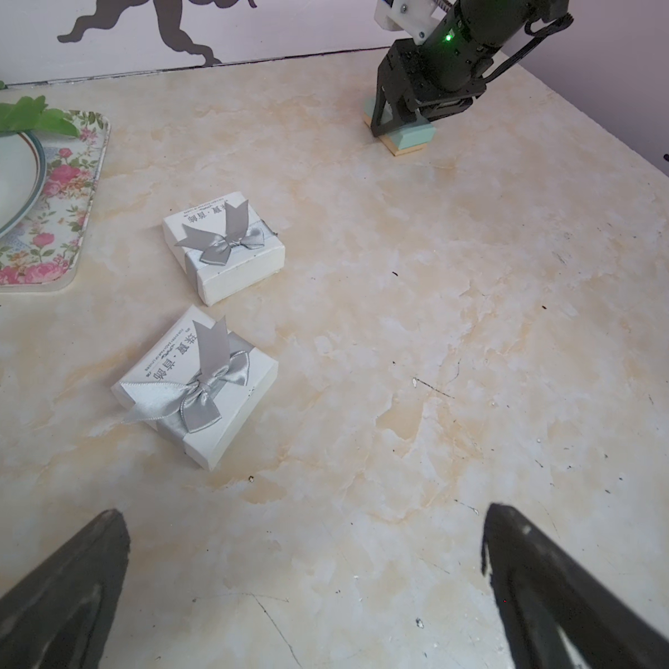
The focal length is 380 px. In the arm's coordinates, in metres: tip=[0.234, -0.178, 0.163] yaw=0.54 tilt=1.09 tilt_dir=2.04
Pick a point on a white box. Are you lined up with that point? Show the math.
White box: at (217, 282)
Where the gripper would land, going straight down: (269, 571)
Offset right in the image ≈ -0.050 m
Offset up in the image ≈ 0.173 m
Image right, in the arm's axes = (cos(yaw), sin(yaw)) = (cos(0.54), sin(0.54)) = (0.858, 0.514)
Image up, in the arm's axes = (-sin(yaw), cos(yaw)) = (-0.514, 0.858)
Move = offset right × image right + offset up × image up = -0.050 × (0.858, 0.514) + 0.173 × (-0.514, 0.858) = (-0.132, 0.123) m
Goal = tip + move = (0.234, -0.178) + (-0.132, 0.123) = (0.102, -0.055) m
Length of the move = √((-0.132)² + 0.123²) = 0.180 m
Lined up (within 0.02 m)? 0.180 ≥ 0.02, so no
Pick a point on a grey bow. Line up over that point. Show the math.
Grey bow: at (214, 245)
Where the gripper would land, going straight down: (269, 571)
Offset right in the image ≈ -0.054 m
Offset up in the image ≈ 0.199 m
Image right, in the arm's axes = (cos(yaw), sin(yaw)) = (cos(0.54), sin(0.54)) = (0.858, 0.514)
Image up, in the arm's axes = (-sin(yaw), cos(yaw)) = (-0.514, 0.858)
Move = offset right × image right + offset up × image up = -0.054 × (0.858, 0.514) + 0.199 × (-0.514, 0.858) = (-0.149, 0.143) m
Goal = tip + move = (0.234, -0.178) + (-0.149, 0.143) = (0.085, -0.035) m
Length of the move = √((-0.149)² + 0.143²) = 0.207 m
Lined up before moving (within 0.02 m)? 0.207 ≥ 0.02, so no
